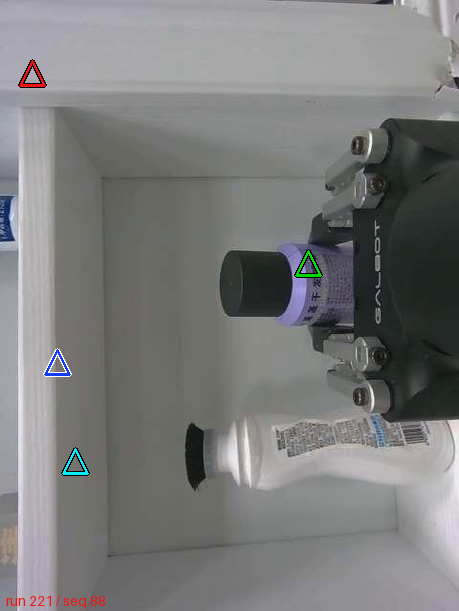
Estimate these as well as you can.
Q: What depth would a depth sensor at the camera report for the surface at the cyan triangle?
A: It's about 18.8 cm away.
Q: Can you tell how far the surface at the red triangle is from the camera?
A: Depth: 15.7 cm.
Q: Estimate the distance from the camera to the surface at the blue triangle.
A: Maybe 17.2 cm.
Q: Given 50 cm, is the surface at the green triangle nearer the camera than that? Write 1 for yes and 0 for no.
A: 1
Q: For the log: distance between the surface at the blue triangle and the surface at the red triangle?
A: Approximately 12.6 cm.
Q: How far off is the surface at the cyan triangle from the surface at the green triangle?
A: My estimate is 15.7 cm.
